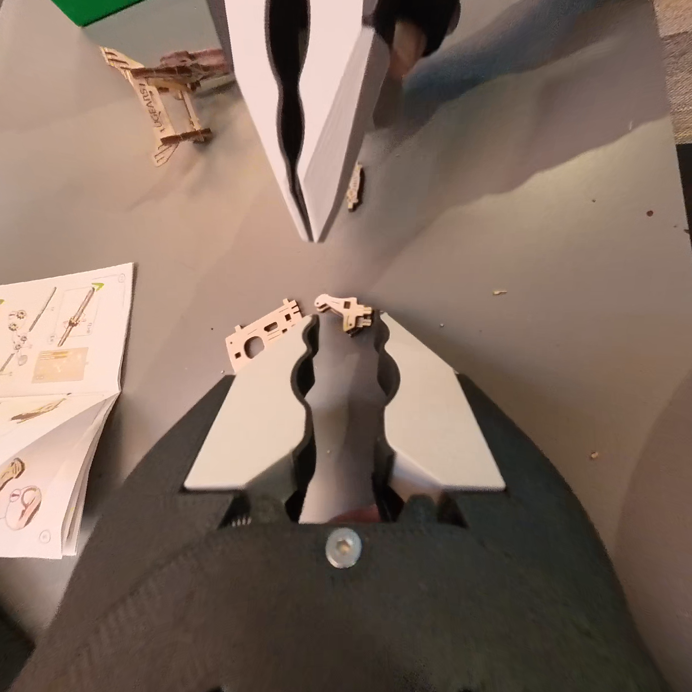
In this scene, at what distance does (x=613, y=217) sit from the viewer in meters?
0.140

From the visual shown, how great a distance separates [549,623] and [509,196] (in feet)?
0.566

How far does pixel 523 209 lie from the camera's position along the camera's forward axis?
0.493 feet

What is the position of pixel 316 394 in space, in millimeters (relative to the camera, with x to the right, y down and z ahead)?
(-16, 26, 157)

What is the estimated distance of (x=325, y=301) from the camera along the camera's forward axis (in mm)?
156

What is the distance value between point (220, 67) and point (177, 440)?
0.255 metres

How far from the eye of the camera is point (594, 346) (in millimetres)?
132

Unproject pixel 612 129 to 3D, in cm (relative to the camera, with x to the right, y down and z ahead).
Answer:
(13.5, -11.0, 14.7)

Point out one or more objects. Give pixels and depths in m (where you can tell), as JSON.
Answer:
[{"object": "open instruction booklet", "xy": [56, 374], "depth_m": 0.193}, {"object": "flat slotted wooden plate", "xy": [262, 335], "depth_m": 0.166}, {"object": "partly built wooden model", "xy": [168, 93]}, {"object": "green box", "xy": [93, 9], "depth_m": 0.260}]

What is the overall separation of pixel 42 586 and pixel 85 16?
0.455 meters

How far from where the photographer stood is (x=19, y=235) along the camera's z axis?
0.774 ft

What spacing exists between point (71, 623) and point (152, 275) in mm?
199

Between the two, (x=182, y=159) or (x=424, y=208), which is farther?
(x=182, y=159)

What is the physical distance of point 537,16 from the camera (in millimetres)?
169

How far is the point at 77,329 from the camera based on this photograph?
200mm

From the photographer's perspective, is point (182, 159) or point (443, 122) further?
point (182, 159)

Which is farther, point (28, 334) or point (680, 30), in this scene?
point (28, 334)

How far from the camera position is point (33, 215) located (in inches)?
9.33
